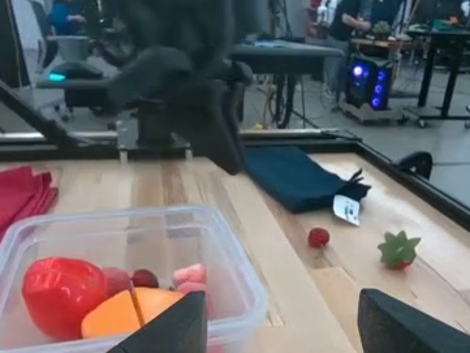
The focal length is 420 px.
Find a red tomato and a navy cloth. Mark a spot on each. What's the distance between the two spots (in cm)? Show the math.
Red tomato: at (64, 283), depth ≈ 29.2 cm
Navy cloth: at (284, 171), depth ≈ 62.6 cm
Gap across the image ≈ 22.3 cm
Depth gap = 62.6 − 29.2 = 33.4 cm
Straight-line distance = √(gap across the image² + depth gap²) = √(22.3² + 33.4²) = 40.2 cm
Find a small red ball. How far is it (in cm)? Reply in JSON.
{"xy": [318, 235], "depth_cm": 45.9}
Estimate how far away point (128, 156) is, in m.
0.703
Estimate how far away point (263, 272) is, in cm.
41.4
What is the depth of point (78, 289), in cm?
29.5
